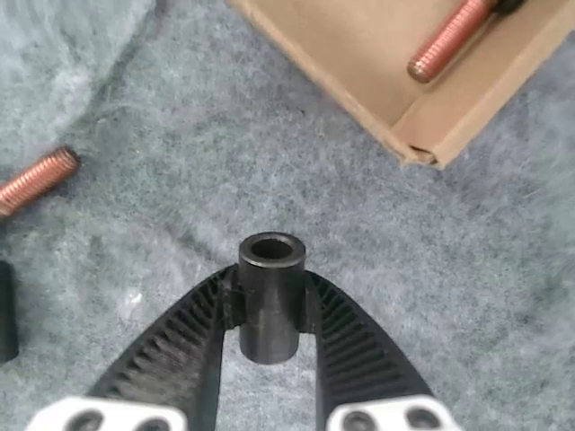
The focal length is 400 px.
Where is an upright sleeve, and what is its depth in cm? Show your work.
Position in the image: (269, 314)
Endpoints: (264, 233), (275, 363)
Size in pixels = √((275 − 264)² + (363 − 233)²) = 130 px
True size ≈ 3.9 cm
Distance = focal length × true size / size in pixels = 400 × 3.9 / 130 = 12.0 cm
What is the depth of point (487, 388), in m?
0.16
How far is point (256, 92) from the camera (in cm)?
14.0
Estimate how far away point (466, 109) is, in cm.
10.5
